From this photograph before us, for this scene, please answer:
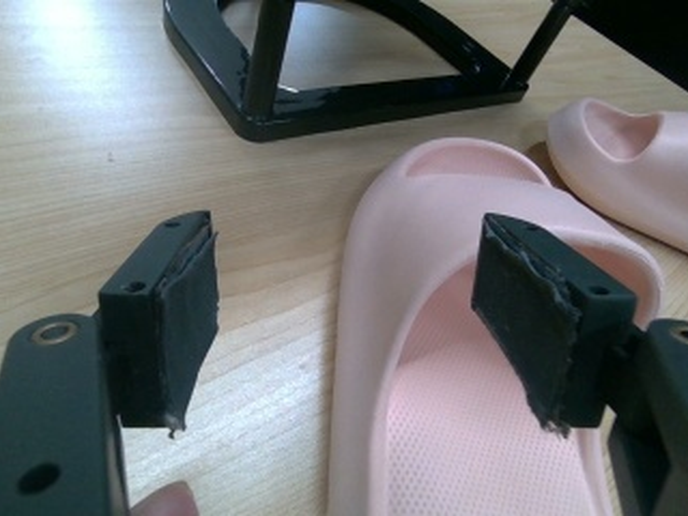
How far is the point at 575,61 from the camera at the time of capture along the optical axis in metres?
0.509

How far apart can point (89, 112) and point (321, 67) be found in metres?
0.166

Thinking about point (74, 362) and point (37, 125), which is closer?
point (74, 362)

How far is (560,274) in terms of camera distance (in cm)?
8.6

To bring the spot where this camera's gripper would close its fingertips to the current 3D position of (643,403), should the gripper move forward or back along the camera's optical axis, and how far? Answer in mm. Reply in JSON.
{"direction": "back", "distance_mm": 34}

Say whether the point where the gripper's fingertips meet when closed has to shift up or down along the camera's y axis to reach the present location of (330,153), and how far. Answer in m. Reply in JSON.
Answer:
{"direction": "up", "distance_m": 0.057}

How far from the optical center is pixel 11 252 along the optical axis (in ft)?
0.568

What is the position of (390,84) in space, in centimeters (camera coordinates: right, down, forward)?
(3.1, -12.0, 32.6)

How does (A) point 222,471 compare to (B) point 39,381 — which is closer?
(B) point 39,381

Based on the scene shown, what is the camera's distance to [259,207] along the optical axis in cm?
22.9

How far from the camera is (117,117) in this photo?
240mm

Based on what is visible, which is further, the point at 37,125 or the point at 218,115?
the point at 218,115

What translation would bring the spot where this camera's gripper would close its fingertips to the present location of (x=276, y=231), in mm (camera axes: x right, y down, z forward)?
(-31, -8, 114)

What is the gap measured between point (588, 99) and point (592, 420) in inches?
12.19

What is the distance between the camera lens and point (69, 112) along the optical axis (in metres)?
0.232

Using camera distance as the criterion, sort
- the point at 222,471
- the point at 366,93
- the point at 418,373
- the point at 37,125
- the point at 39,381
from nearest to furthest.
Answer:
the point at 39,381 → the point at 222,471 → the point at 418,373 → the point at 37,125 → the point at 366,93

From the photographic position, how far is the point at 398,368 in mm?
194

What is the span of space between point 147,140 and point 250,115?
5.7 cm

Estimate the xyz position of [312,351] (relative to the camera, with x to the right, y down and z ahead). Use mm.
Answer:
(-13, 38, 187)

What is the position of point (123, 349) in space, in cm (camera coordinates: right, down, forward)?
(-3.6, 1.5, 7.4)

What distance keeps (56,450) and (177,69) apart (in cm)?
28.0

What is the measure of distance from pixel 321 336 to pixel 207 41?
21.1 cm

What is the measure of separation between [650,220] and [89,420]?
342mm

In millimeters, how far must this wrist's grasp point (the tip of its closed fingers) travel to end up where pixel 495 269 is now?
38

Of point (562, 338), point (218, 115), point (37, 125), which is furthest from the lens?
point (218, 115)

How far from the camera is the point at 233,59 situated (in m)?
0.287

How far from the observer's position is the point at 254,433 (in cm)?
16.0
